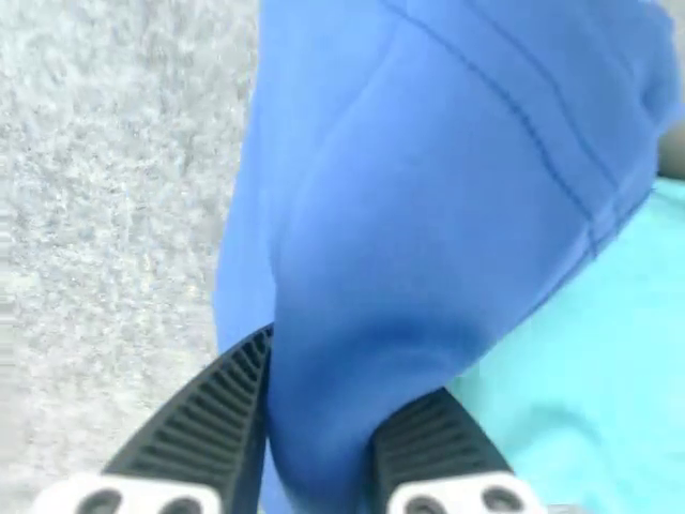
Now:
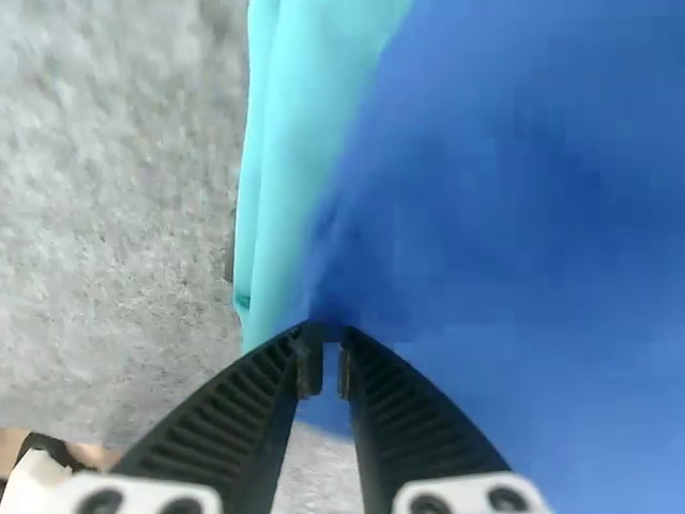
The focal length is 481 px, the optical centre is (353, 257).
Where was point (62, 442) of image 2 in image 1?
out of view
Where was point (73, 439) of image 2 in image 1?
out of view
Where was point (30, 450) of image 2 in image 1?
out of view
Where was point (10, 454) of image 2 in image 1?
out of view
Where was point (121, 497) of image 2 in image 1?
on the gripper
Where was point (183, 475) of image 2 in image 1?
on the gripper
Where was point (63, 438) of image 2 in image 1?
out of view
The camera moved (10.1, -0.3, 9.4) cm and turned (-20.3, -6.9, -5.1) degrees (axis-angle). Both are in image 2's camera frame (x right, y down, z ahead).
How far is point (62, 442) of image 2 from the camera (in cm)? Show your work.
Match in image 1: out of view, so can't triangulate
Estimated depth ~ 25.3 cm
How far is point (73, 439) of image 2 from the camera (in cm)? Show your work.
Match in image 1: out of view, so can't triangulate
Estimated depth ~ 24.0 cm
